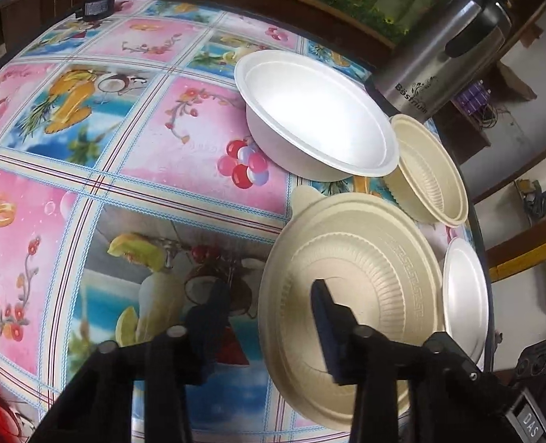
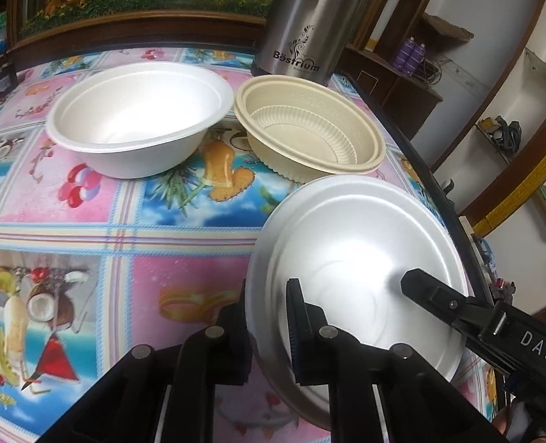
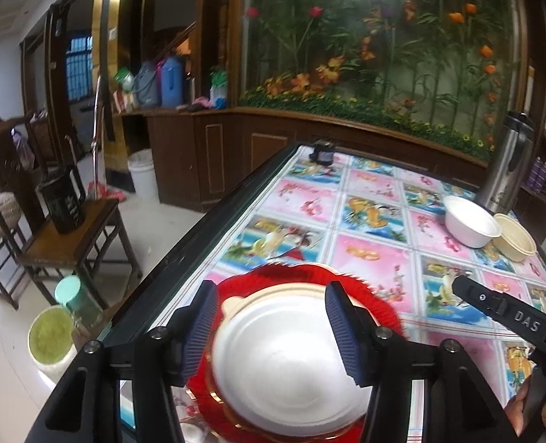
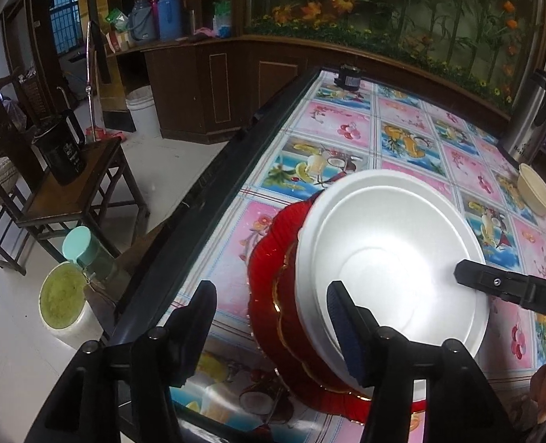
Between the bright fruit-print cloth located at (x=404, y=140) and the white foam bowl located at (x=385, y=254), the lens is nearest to the white foam bowl.
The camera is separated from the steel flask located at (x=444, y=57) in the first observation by 206 millimetres.
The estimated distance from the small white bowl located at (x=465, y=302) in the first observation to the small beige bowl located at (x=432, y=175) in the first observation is 167 millimetres.
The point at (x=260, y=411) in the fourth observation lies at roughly 133 millimetres from the camera.
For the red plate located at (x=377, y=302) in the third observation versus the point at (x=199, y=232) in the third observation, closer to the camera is the red plate located at (x=377, y=302) in the third observation.
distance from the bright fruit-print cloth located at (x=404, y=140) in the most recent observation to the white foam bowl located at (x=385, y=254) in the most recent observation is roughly 302 millimetres
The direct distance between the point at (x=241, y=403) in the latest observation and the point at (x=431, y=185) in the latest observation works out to 347 millimetres.
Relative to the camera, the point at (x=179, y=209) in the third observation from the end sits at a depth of 155 millimetres.
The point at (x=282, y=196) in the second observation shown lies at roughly 188 millimetres from the camera.
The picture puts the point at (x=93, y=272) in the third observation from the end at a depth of 113 millimetres.
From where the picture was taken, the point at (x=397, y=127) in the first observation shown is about 234 millimetres away.
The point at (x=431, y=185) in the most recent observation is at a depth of 295 millimetres.
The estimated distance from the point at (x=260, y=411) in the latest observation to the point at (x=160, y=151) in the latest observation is 1645 millimetres.
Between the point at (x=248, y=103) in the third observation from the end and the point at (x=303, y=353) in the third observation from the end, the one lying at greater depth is the point at (x=248, y=103) in the third observation from the end.
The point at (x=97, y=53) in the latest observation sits 1134 millimetres from the camera.
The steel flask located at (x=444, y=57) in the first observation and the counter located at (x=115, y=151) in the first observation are 383 millimetres apart.
